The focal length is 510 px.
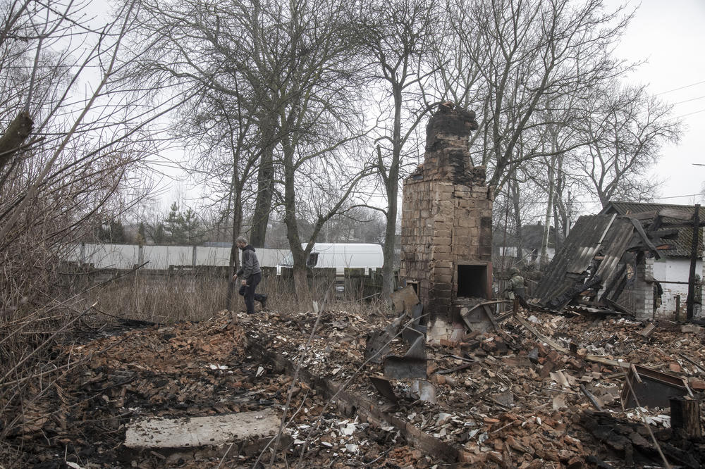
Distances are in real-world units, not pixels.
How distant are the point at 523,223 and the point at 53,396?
35.3 meters

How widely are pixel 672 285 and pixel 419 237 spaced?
2120 cm

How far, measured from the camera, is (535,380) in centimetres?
568

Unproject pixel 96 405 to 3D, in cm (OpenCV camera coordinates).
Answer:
(-270, 181, 534)

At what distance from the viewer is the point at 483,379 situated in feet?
18.5

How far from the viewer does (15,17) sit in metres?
2.04

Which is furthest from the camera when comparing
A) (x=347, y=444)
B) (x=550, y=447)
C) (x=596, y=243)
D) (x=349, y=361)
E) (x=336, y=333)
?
(x=596, y=243)

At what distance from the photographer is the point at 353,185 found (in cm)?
1491

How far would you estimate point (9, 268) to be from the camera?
3.60 metres

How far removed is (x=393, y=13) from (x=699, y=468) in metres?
12.5

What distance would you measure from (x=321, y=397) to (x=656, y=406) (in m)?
3.60

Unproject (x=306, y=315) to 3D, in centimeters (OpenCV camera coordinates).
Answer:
(-86, 151, 939)

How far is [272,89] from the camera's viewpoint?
34.2 feet

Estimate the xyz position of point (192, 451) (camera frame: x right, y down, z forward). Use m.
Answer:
(-1.44, 1.96, 4.57)

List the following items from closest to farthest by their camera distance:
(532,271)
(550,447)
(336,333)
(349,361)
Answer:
(550,447) → (349,361) → (336,333) → (532,271)

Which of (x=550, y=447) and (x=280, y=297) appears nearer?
(x=550, y=447)

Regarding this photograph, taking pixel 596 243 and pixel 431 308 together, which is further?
pixel 596 243

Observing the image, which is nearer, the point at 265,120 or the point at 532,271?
the point at 265,120

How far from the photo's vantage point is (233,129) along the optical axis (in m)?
10.9

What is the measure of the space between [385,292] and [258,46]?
25.8ft

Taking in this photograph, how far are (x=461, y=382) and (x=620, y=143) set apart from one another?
493 inches

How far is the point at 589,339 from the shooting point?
343 inches

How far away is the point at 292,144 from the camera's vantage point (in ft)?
40.4
